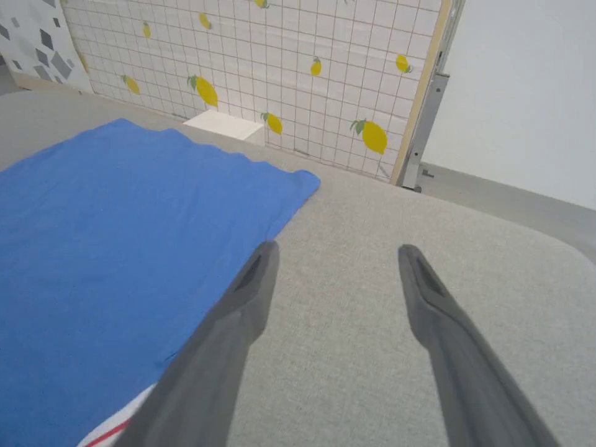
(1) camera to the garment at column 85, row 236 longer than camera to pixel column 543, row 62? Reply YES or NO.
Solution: NO.
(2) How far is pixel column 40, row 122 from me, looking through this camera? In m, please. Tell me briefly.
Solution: The range from the camera to pixel column 40, row 122 is 0.513 m.
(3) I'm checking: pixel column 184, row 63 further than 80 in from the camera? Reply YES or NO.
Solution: NO.
